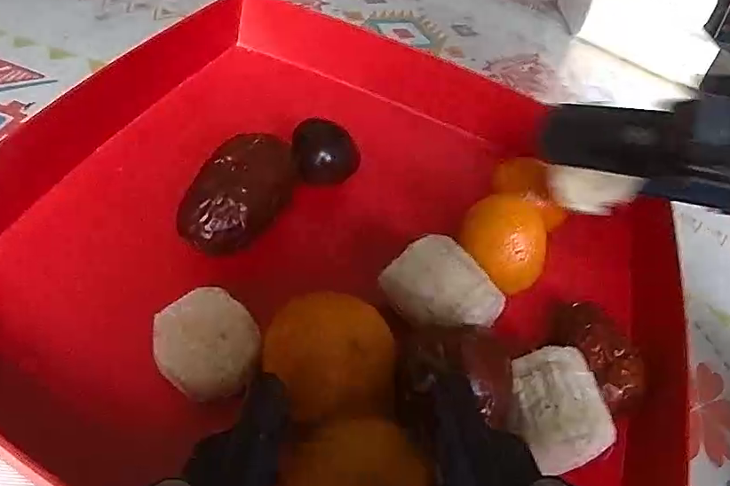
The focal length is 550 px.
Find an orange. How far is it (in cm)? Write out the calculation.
Position in the image: (330, 346)
Endpoints: (262, 366), (394, 343)
Apparent span = √((394 − 262)² + (366 − 343)²) = 134 px
Real span ≈ 3.4 cm
Depth = focal length × real span ÷ apparent span = 550 × 3.4 ÷ 134 = 14.0 cm
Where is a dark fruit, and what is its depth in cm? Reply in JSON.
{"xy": [326, 154], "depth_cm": 20.2}
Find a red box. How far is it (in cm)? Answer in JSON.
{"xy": [19, 290], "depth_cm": 15.1}
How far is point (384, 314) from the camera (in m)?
0.180
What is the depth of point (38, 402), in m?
0.129
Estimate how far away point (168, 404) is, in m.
0.141
